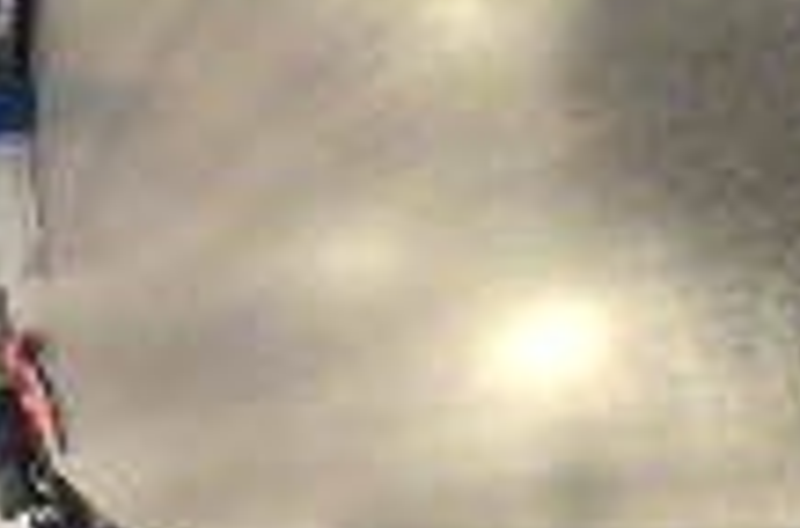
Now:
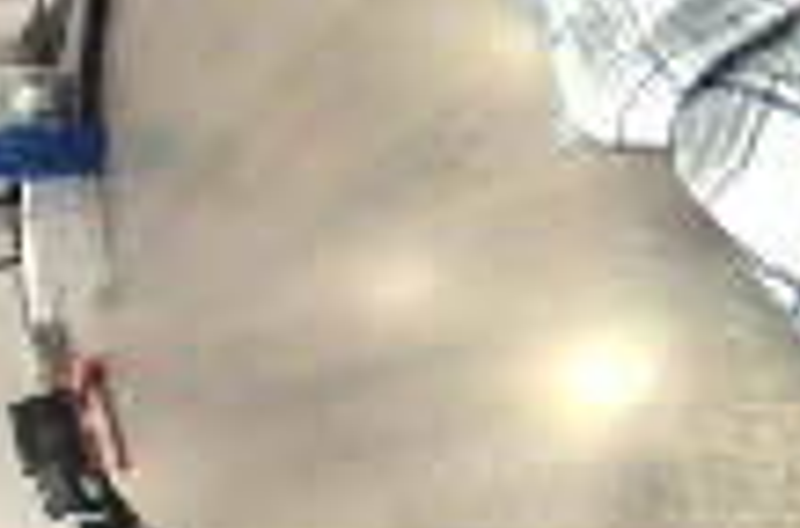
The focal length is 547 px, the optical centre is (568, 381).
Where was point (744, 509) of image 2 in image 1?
[757, 384]
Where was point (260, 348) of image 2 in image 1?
[192, 279]
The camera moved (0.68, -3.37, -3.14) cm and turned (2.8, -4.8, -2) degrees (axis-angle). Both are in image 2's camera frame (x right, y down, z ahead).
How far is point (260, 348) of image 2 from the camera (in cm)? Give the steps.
In image 1: (192, 279)
Lens distortion: too large to triangulate
Depth ≈ 35.4 cm
